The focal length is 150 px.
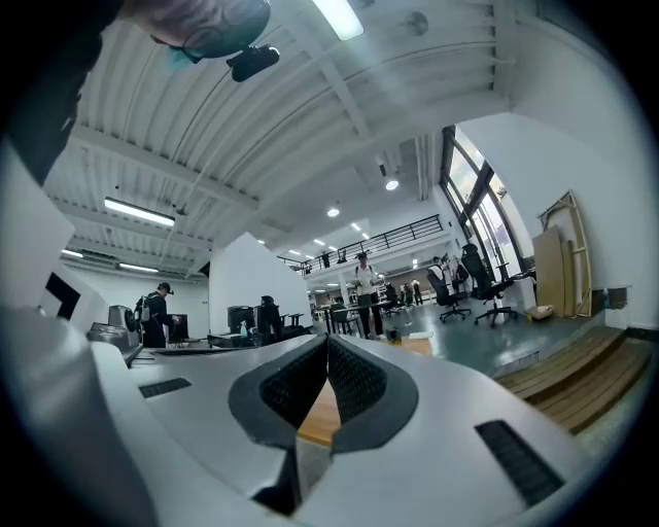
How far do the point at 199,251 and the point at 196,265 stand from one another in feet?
2.100

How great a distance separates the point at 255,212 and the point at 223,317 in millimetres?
2310

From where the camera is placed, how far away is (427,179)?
195.91 inches

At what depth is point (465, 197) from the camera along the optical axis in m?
3.494

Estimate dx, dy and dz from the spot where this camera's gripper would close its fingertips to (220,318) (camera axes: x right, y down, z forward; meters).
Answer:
(-2.272, 1.162, 2.647)

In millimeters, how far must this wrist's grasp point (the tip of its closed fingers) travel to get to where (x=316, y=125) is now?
1964

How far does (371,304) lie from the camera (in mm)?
2016

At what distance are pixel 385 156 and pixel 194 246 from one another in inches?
237.60

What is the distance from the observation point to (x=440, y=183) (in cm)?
489.6

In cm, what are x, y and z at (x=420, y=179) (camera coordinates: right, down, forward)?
(340.9, -304.9, 498.4)

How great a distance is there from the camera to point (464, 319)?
7.128 ft

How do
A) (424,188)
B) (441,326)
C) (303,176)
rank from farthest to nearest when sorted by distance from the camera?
(424,188) → (441,326) → (303,176)

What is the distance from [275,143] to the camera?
4.836 feet

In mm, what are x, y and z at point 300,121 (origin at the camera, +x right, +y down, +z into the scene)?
(-311, -1448, 1290)

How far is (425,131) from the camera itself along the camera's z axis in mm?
1272

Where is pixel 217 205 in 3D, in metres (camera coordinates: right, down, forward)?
(-1.840, -0.907, 2.152)

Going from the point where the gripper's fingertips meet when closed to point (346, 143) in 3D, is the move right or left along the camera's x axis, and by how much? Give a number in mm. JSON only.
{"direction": "right", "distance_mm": 198}

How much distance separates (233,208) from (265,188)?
0.728 m

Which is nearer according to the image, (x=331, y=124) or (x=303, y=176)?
(x=331, y=124)

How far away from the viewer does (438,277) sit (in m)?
2.901

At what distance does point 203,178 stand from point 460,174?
224.92 inches

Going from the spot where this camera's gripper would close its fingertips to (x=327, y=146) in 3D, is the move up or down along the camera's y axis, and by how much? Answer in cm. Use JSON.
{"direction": "up", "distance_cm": 144.4}

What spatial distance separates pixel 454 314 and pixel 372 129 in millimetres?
3599

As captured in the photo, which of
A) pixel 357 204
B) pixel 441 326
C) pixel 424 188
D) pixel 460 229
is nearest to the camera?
pixel 441 326

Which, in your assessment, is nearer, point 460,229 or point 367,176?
point 460,229

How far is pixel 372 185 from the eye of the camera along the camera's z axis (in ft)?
20.077
